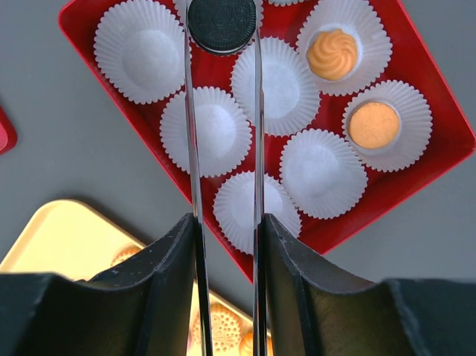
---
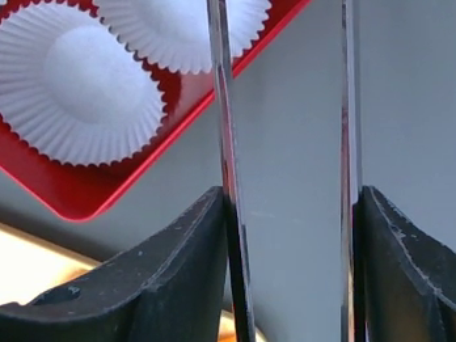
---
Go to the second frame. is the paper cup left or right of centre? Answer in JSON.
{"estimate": "left"}
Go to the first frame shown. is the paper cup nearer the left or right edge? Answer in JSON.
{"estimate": "left"}
